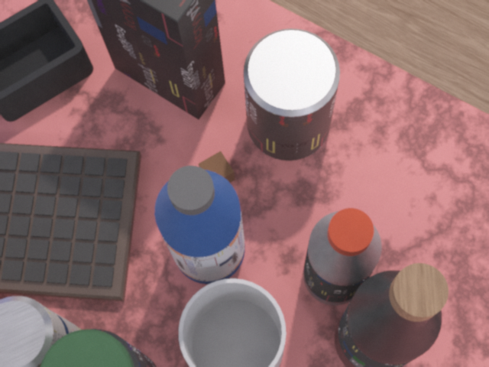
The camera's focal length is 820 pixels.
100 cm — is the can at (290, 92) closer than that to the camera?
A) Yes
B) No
A
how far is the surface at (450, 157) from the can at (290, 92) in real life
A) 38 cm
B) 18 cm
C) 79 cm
B
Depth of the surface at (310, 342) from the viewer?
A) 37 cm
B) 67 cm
B
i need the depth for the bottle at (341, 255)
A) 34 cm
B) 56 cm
B
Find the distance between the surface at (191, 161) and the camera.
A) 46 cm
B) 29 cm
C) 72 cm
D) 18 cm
C
